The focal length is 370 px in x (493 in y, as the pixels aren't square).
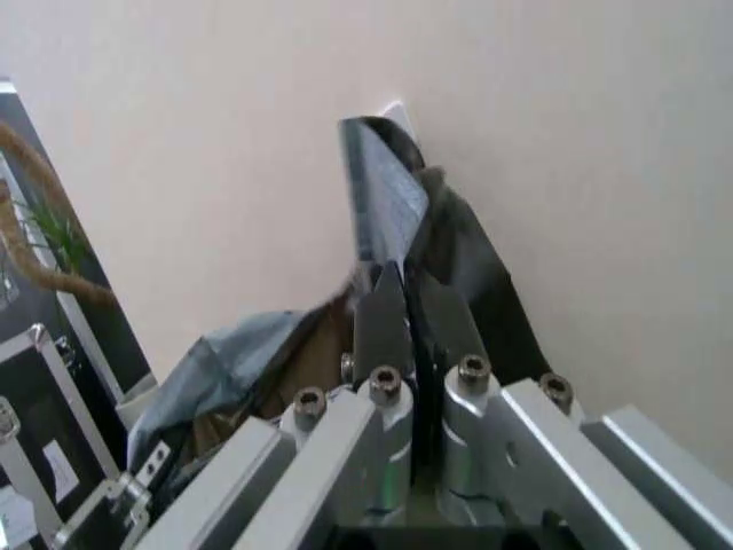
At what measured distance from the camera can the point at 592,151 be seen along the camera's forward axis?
42.3cm

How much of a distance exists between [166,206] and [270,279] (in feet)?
0.698

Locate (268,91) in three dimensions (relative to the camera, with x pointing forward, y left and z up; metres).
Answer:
(0.531, 0.132, 0.200)

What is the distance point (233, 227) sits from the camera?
23.91 inches

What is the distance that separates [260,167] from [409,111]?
9.26 inches

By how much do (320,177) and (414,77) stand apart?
0.166 meters

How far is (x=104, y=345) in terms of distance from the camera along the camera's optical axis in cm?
136.5

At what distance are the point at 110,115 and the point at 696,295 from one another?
34.25 inches

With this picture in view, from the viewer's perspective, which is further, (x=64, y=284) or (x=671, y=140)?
(x=64, y=284)

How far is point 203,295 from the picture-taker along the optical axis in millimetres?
664

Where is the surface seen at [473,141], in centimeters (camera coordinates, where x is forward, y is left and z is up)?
(46.2, -14.0, 12.7)

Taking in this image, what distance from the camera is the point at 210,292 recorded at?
657 millimetres

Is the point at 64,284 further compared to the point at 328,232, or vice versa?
the point at 64,284

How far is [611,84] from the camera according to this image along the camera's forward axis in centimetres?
40.2

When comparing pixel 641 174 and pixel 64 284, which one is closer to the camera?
pixel 641 174

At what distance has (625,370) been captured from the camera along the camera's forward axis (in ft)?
1.536

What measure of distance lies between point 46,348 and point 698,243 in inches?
54.15

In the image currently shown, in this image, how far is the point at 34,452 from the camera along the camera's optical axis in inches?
36.53

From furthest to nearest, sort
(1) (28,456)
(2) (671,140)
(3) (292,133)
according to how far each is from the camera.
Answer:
(1) (28,456) > (3) (292,133) > (2) (671,140)

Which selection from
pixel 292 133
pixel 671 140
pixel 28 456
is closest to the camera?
pixel 671 140

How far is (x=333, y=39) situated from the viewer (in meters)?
0.485

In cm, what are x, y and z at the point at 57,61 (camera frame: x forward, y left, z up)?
(63.0, 51.7, 27.6)

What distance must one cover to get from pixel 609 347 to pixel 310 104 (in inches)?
18.17
